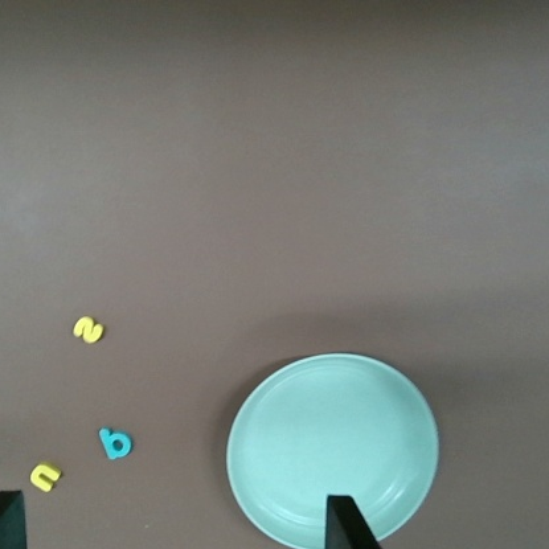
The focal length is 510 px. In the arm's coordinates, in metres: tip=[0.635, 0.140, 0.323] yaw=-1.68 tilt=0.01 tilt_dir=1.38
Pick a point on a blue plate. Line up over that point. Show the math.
Blue plate: at (335, 423)
Spot straight below the gripper: (201, 343)
Gap right in the image ~ 0.129 m
Gap up in the image ~ -0.080 m
Image right, in the arm's axes = (cos(yaw), sin(yaw)) = (cos(-1.68), sin(-1.68)) = (-0.109, -0.994)
Image up, in the arm's axes = (-sin(yaw), cos(yaw)) = (0.994, -0.109)
Move = gap right * image right + gap up * image up = 0.129 * (-0.109, -0.994) + (-0.080) * (0.994, -0.109) = (-0.094, -0.120) m
New position = tip + move = (0.635, 0.140) + (-0.094, -0.120) = (0.541, 0.020) m
Length of the move = sqrt((-0.094)**2 + (-0.120)**2) = 0.152 m
Lined up before moving (within 0.02 m)? 0.152 >= 0.02, so no
